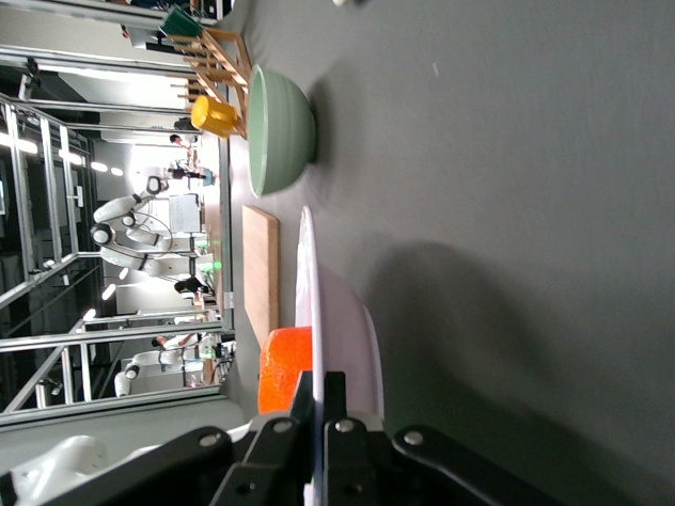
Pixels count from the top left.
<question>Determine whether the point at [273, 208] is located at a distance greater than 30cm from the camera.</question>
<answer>Yes</answer>
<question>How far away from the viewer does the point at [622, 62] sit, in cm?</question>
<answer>Approx. 12.3cm</answer>
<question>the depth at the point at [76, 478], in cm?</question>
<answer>Approx. 67.8cm</answer>
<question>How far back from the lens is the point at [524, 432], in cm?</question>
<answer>Approx. 16.5cm</answer>
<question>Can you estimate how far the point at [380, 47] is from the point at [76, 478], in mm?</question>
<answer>Approx. 796mm</answer>
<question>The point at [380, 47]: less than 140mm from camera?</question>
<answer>No</answer>
